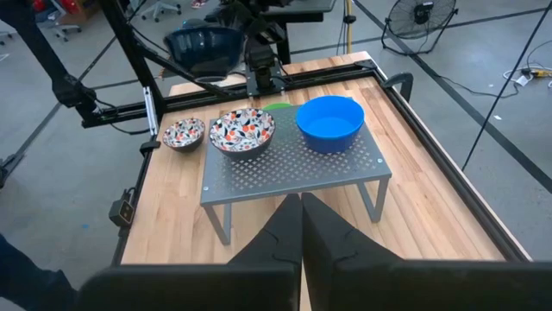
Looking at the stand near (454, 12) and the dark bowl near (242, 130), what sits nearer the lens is the dark bowl.
